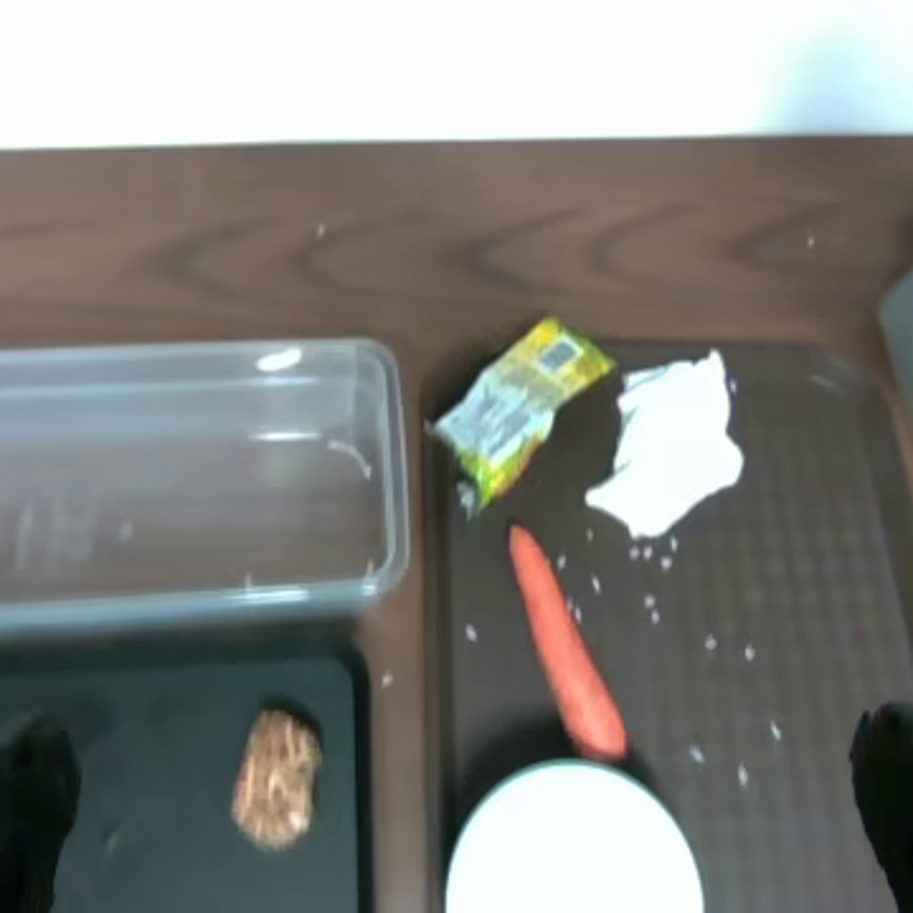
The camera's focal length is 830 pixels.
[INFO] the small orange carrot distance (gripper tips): 356 millimetres
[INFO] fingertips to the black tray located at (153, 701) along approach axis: 265 millimetres
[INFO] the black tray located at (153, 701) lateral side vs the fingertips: left
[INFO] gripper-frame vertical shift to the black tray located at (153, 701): 237 millimetres down
